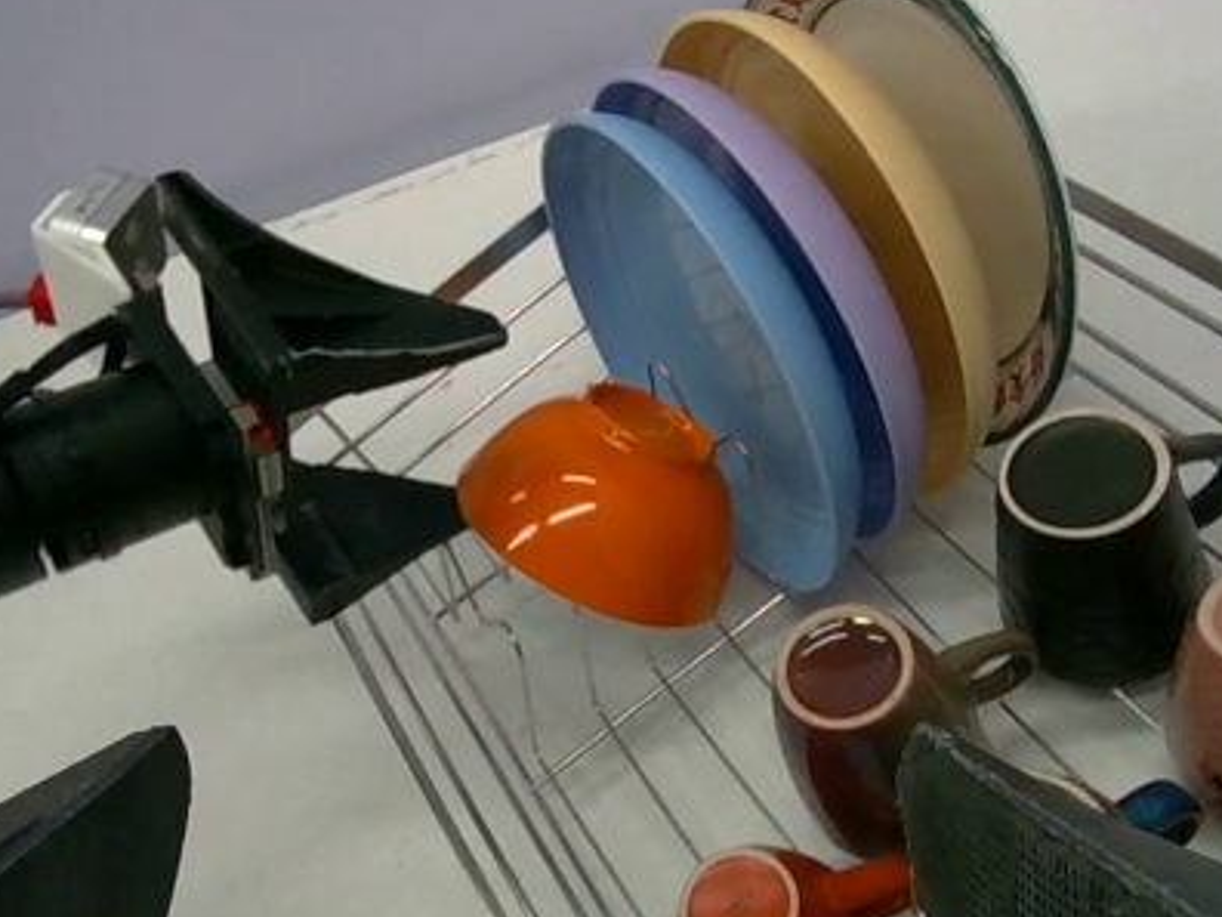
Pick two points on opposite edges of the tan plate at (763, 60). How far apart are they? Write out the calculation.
Actual size ≈ 15.8 cm
Edges: (734, 10), (986, 420)
Size in pixels = √((986 - 734)² + (420 - 10)²) = 481 px
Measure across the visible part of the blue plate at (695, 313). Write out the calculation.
Actual size ≈ 18.1 cm
Edges: (567, 121), (849, 545)
Size in pixels = √((849 - 567)² + (545 - 121)²) = 509 px
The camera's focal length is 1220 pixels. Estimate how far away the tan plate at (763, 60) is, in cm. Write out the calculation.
Distance = focal length · actual size / size in pixels = 1220 · 15.8 / 481 = 40.1 cm
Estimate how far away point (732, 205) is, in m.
0.38
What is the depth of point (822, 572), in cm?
44.8
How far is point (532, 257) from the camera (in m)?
0.71
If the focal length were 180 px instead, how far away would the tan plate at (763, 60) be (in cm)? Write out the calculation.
Distance = focal length · actual size / size in pixels = 180 · 15.8 / 481 = 5.9 cm
